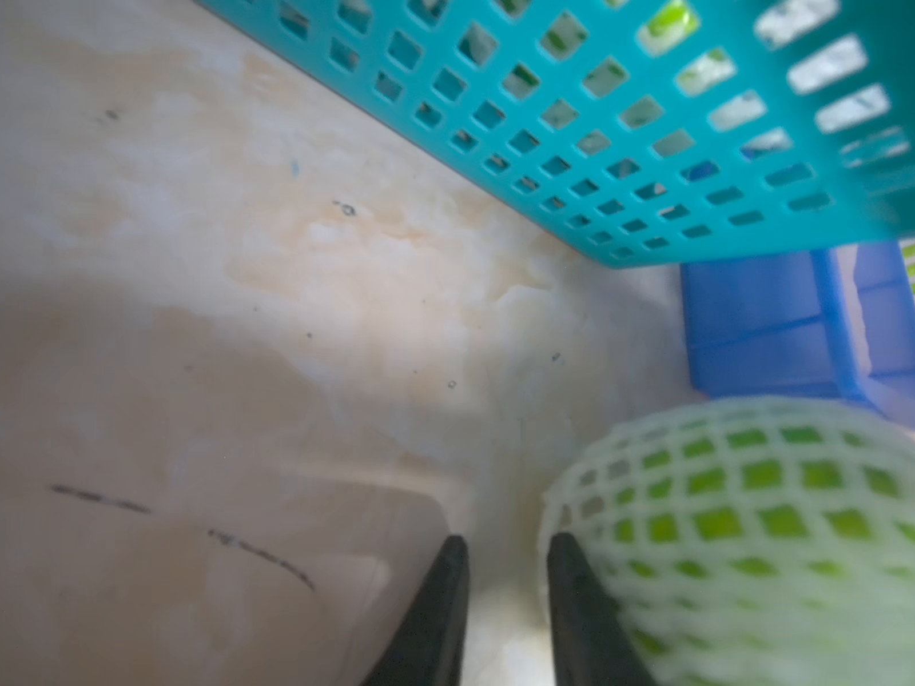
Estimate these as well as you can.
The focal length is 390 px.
fingertip distance (the teal basket located at 695,130): 4.0 inches
the blue bin located at 768,322 side-to-side offset: right 4.1 inches
the blue bin located at 768,322 camera range: 6.0 inches
